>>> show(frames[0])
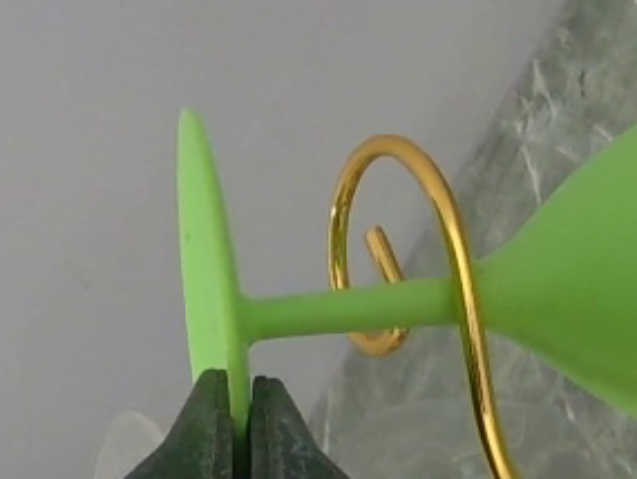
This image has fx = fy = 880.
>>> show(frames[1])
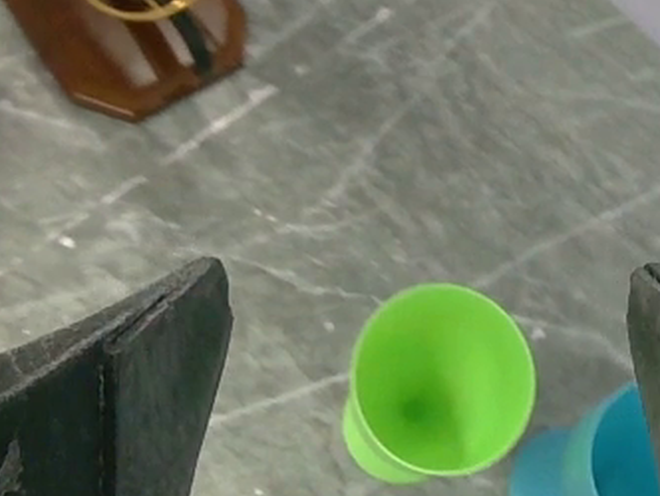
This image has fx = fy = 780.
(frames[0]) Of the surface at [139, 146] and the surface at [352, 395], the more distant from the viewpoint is the surface at [352, 395].
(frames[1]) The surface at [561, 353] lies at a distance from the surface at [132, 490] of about 45.2 cm.
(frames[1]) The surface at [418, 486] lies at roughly 49.3 cm from the camera.
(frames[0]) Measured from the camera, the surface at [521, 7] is 47.0 cm away.
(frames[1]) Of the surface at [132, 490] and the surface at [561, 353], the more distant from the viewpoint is the surface at [561, 353].
